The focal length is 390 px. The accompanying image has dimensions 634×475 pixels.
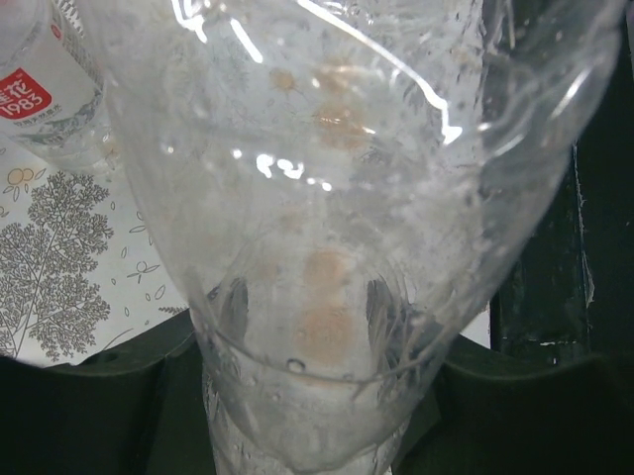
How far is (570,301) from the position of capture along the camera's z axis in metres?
0.27

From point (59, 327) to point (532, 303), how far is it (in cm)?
31.3

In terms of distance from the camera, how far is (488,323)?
0.26 metres

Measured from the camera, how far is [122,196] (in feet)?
0.85

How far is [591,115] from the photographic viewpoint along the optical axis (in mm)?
297

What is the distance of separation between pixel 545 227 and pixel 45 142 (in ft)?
1.06

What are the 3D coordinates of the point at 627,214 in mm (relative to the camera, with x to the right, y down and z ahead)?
(235, -20, 284)

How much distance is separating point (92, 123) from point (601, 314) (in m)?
0.35

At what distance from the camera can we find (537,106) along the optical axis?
28.2 centimetres

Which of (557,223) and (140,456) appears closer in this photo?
(140,456)

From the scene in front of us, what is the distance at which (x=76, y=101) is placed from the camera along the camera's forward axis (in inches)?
7.59

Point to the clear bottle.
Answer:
(327, 198)

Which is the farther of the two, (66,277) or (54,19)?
(66,277)

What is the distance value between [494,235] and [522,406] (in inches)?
9.49

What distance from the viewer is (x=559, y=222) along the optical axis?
28.1 centimetres

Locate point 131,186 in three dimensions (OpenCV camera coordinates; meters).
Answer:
(-0.119, -0.037, 0.259)

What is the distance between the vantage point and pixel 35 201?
253 millimetres

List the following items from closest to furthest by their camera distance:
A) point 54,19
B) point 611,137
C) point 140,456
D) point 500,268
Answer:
1. point 140,456
2. point 54,19
3. point 500,268
4. point 611,137
